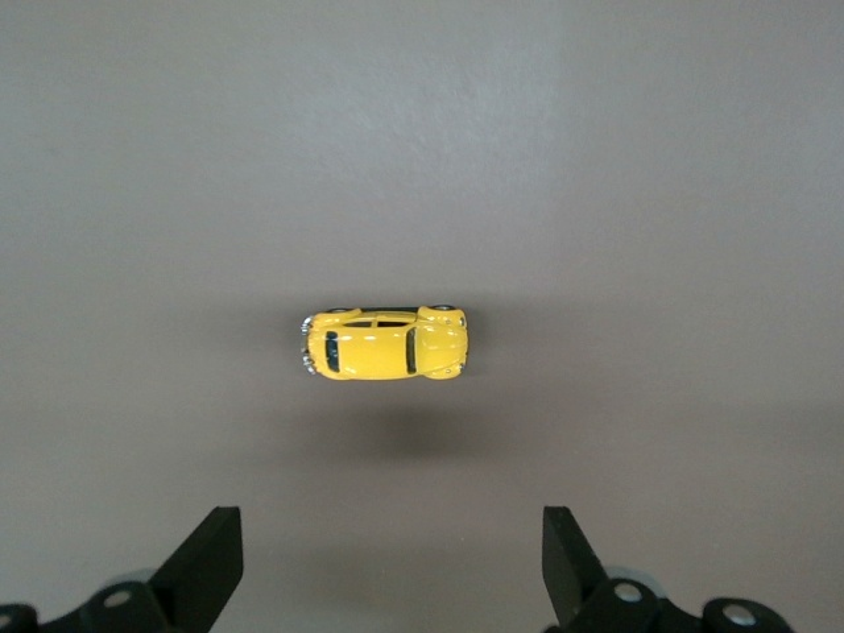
Before I go further, how long is the yellow beetle car at pixel (x=350, y=343), in centimeters?
Answer: 10.6 cm
Measured side to side, is the yellow beetle car at pixel (x=350, y=343) larger than 3 cm?
Answer: Yes
